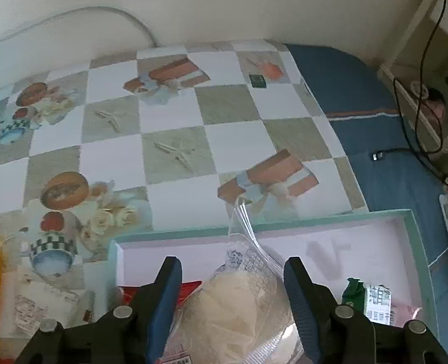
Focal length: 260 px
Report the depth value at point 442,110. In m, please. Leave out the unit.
0.40
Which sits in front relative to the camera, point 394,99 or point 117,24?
point 117,24
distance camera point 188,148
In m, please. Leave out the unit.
0.25
